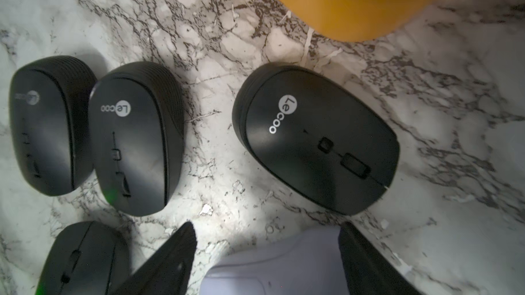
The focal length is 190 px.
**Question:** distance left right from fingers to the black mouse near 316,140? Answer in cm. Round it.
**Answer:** Right 2 cm

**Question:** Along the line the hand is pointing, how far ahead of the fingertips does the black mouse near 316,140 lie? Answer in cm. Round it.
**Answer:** 2 cm

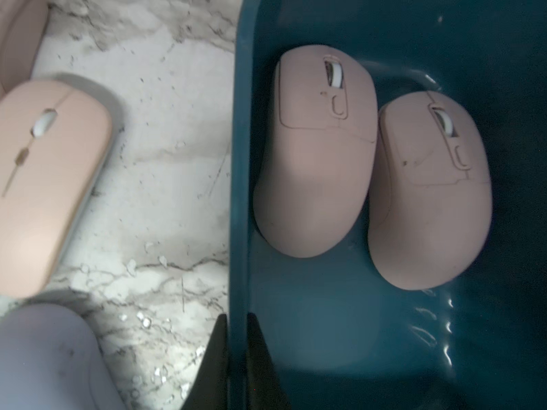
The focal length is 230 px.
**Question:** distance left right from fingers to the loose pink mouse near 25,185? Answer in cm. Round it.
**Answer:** Left 11 cm

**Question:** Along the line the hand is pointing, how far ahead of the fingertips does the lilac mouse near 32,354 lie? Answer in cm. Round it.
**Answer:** 1 cm

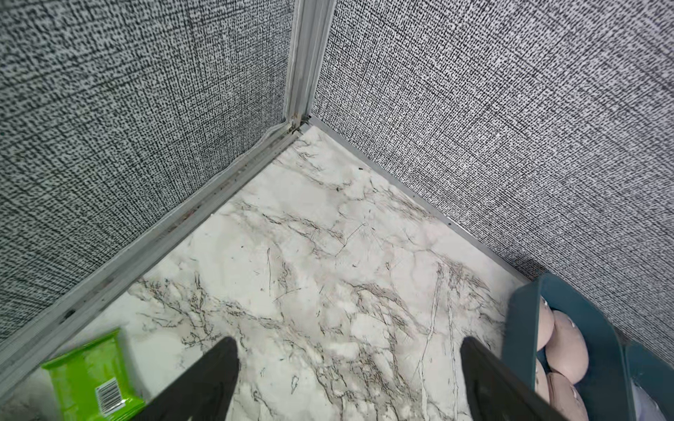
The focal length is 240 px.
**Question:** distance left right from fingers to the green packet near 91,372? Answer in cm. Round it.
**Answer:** Left 23 cm

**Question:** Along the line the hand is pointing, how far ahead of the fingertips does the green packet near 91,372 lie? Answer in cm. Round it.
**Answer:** 7 cm

